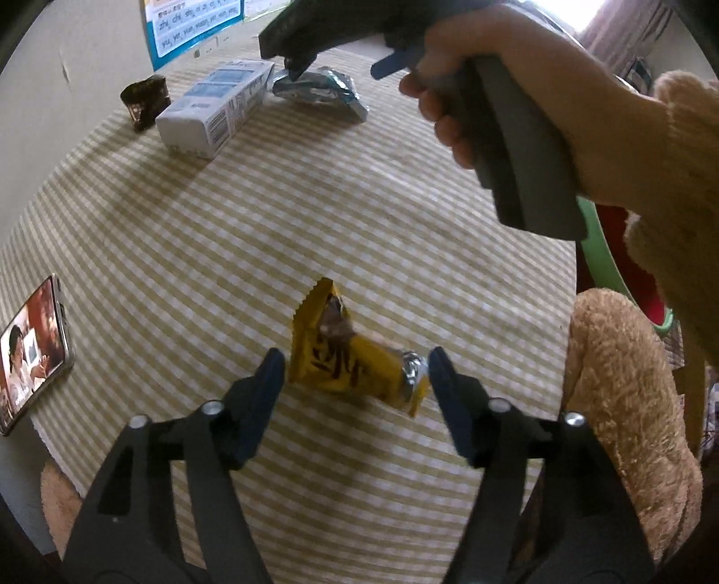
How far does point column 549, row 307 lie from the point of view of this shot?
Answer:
Estimated at 18.1 cm.
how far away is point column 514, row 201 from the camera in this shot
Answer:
It's 9.3 cm away.
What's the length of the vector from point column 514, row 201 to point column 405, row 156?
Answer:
Somewhere around 14.3 cm.
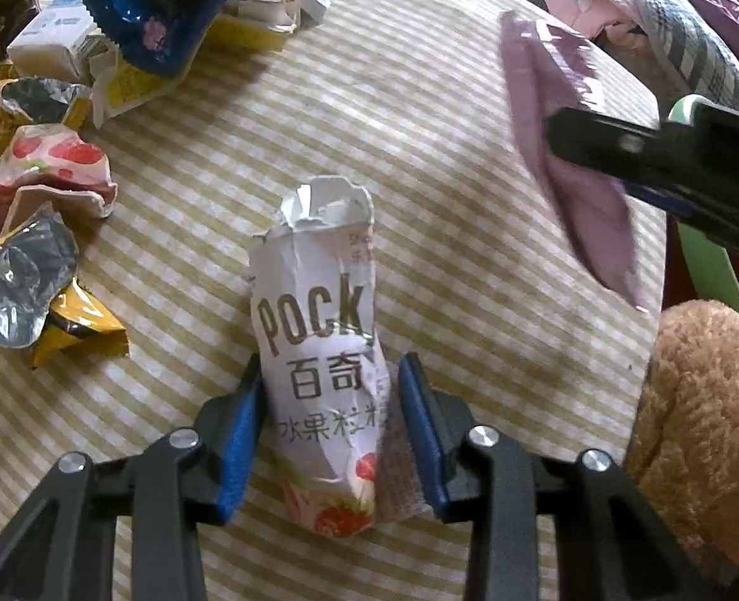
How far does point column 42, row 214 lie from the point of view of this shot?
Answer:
Estimated at 8.5 cm.
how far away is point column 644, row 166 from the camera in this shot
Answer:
It's 8.8 cm away.
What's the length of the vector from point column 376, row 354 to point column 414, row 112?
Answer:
Somewhere around 12.4 cm.
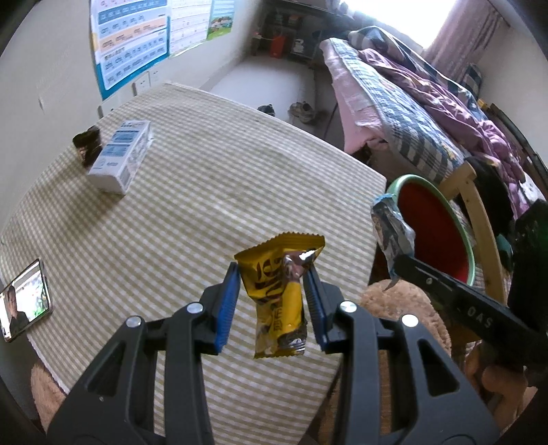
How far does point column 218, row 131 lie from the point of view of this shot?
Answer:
Estimated at 32.0 cm.
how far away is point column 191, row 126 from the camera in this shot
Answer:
It's 31.5 cm away.
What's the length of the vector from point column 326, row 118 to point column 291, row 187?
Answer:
Somewhere around 97.6 cm.
